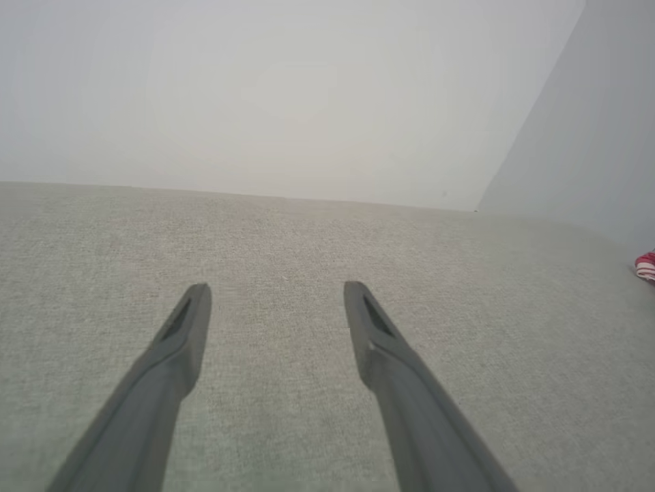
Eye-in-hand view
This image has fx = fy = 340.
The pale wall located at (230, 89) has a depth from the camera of 48.1 centimeters.
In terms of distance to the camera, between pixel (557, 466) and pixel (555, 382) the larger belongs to pixel (555, 382).
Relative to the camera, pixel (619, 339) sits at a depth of 31.7 centimeters.
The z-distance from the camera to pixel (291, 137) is 55.9 centimeters.
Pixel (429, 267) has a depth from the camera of 32.6 centimeters.
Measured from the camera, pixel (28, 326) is 17.2 centimeters away.
